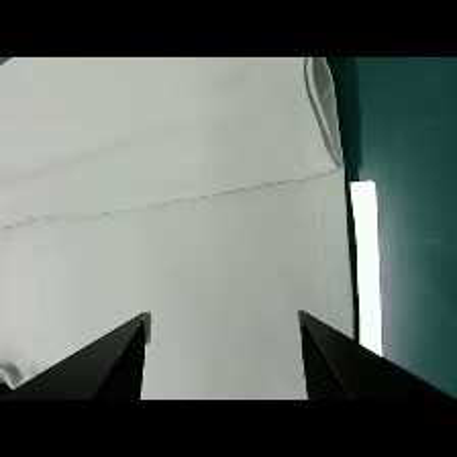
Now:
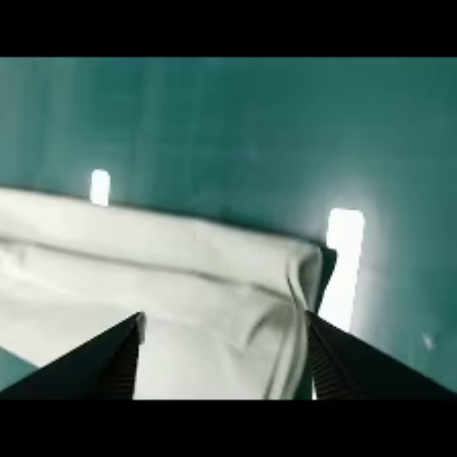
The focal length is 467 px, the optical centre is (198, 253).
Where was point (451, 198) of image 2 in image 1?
out of view
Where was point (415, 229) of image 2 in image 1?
out of view
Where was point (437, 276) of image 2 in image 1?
out of view
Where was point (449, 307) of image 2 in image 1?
out of view
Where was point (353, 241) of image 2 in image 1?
out of view
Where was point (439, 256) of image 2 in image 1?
out of view
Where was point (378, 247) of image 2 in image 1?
out of view
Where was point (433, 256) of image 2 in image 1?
out of view
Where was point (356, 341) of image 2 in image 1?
on the gripper
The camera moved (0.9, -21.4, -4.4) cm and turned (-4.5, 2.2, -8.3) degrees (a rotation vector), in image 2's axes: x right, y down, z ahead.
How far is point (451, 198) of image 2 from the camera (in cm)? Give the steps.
In image 1: out of view, so can't triangulate
Depth ≈ 25.3 cm
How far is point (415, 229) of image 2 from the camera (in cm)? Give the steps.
In image 1: out of view, so can't triangulate
Depth ≈ 26.6 cm
